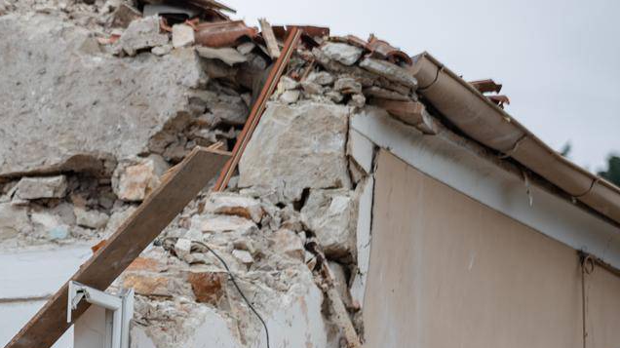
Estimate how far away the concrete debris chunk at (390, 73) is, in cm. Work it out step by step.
Opposite edges: (359, 61), (416, 84)
Real size ≈ 35.8 cm
Size in the image = √((416 - 359)² + (84 - 61)²) = 61 px
Focal length ≈ 3550 px
Distance = focal length · real size / size in the image = 3550 · 35.8 / 61 = 2083.4 cm
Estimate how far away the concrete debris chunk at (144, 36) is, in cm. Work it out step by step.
Opposite edges: (113, 49), (167, 31)
Real size ≈ 35.7 cm
Size in the image = √((167 - 113)² + (49 - 31)²) = 57 px
Distance = focal length · real size / size in the image = 3550 · 35.7 / 57 = 2223.4 cm
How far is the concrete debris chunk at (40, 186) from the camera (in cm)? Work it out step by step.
Opposite edges: (13, 190), (67, 187)
Real size ≈ 34.8 cm
Size in the image = √((67 - 13)² + (190 - 187)²) = 54 px
Distance = focal length · real size / size in the image = 3550 · 34.8 / 54 = 2287.8 cm
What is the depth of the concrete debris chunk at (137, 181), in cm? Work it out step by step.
Opposite edges: (112, 174), (164, 174)
Real size ≈ 31.9 cm
Size in the image = 164 - 112 = 52 px
Distance = focal length · real size / size in the image = 3550 · 31.9 / 52 = 2177.8 cm
